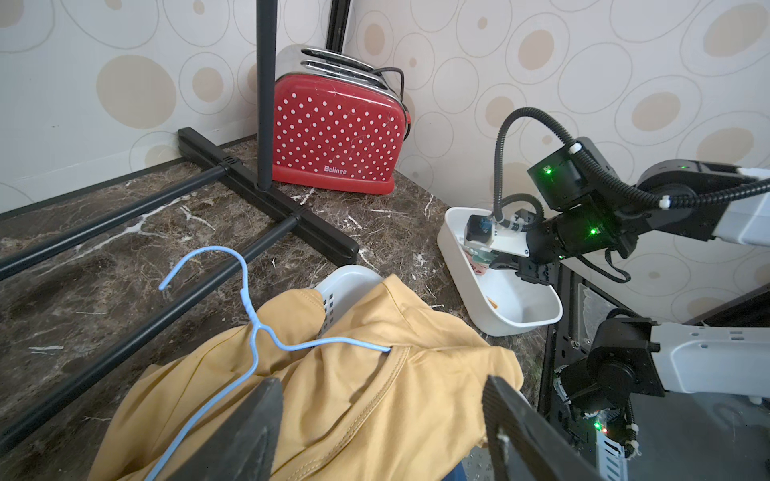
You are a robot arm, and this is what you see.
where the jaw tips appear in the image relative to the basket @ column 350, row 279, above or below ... below
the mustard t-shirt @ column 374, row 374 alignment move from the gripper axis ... left: 1 cm; down: 10 cm
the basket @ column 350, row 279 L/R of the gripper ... left
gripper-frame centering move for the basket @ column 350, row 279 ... left: 4 cm; down: 10 cm
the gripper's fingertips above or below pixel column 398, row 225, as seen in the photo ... below
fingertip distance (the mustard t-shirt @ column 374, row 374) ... 13 cm
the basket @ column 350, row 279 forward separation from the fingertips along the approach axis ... 20 cm
